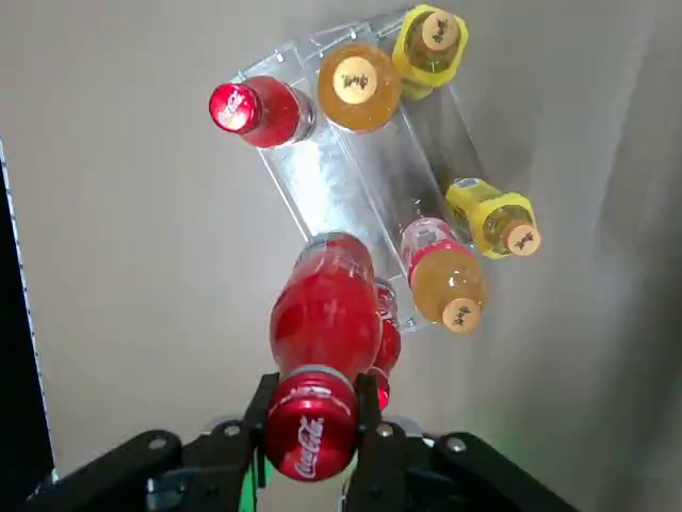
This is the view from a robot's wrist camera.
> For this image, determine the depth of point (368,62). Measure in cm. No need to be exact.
26 cm
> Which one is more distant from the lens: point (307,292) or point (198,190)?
Point (198,190)
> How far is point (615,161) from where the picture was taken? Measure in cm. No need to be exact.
54 cm
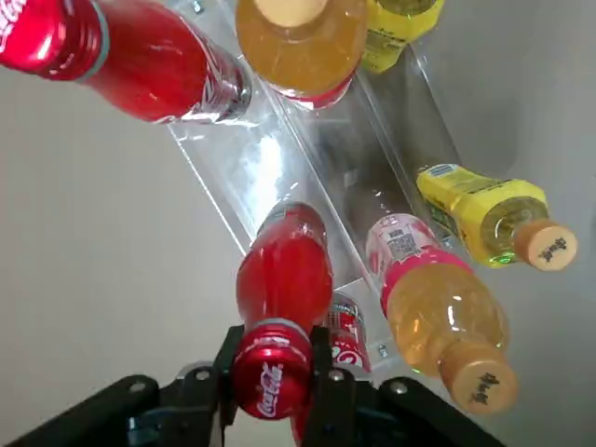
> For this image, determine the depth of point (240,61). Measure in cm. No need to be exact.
26 cm
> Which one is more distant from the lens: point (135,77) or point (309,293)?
Point (309,293)
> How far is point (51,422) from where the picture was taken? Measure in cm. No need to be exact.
9 cm
